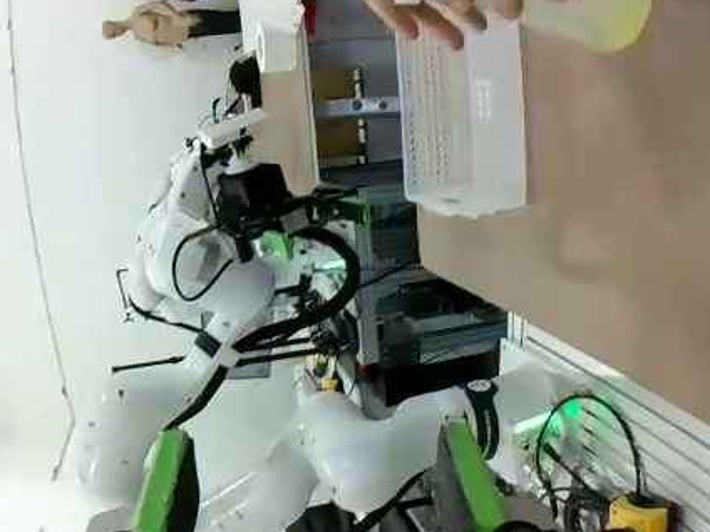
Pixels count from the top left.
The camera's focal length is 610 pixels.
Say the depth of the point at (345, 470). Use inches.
29.9 in
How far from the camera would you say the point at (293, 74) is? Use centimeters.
182.3 cm
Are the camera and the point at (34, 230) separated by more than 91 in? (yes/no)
Yes
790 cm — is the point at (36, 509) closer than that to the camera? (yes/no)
Yes
